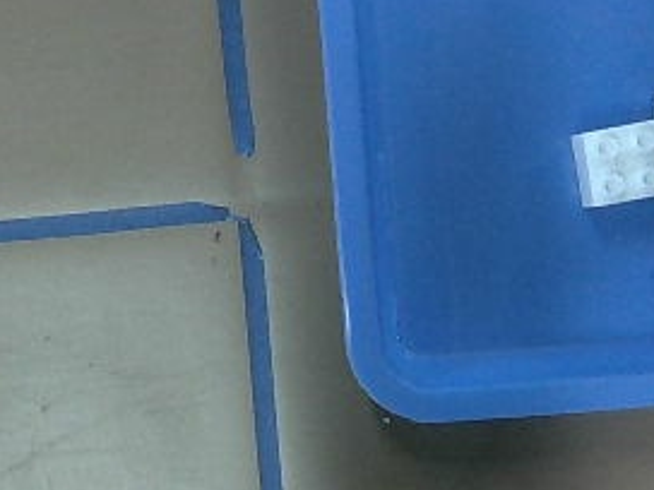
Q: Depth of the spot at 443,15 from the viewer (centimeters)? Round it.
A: 50 cm
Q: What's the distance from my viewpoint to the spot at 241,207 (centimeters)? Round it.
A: 50 cm
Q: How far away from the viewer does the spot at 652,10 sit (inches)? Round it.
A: 20 in
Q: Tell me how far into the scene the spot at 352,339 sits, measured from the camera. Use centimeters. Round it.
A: 47 cm
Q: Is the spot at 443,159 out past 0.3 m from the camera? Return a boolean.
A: true
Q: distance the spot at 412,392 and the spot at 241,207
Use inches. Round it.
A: 4 in
